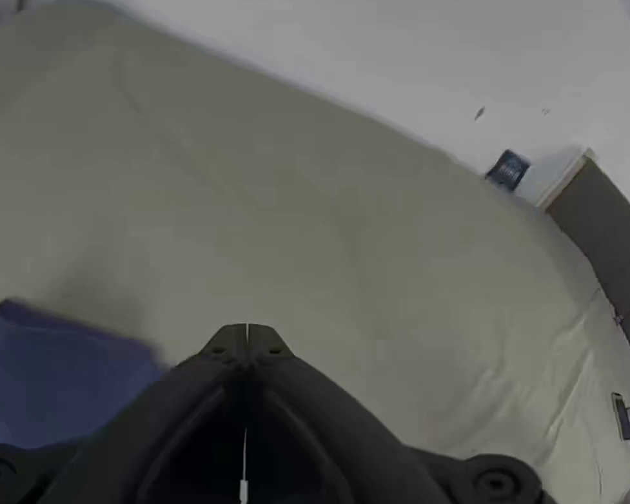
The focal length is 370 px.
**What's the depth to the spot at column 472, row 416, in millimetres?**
~539 mm.

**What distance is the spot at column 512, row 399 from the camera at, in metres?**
~0.63 m.

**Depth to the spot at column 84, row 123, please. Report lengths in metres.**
~0.42 m.

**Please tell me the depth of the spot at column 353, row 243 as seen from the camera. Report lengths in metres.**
~0.63 m.

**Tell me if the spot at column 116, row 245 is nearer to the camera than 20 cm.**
No.

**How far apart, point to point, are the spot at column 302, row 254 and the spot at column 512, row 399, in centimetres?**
~51 cm.

